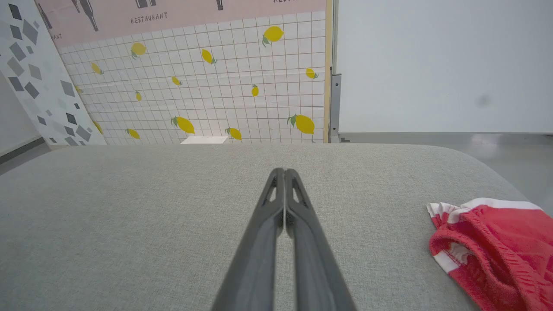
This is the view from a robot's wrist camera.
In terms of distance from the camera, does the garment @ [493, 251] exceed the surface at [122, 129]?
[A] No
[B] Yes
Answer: A
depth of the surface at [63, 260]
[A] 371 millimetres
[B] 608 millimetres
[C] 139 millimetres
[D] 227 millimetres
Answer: D
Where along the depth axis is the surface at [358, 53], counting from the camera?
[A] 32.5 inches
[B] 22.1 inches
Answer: A
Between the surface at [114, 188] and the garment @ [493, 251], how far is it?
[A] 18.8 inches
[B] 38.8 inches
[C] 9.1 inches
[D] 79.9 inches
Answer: A
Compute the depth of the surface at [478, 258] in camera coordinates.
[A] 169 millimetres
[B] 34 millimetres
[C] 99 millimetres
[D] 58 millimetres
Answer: A
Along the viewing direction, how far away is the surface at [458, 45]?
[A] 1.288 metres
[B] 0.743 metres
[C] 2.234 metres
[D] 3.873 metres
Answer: B
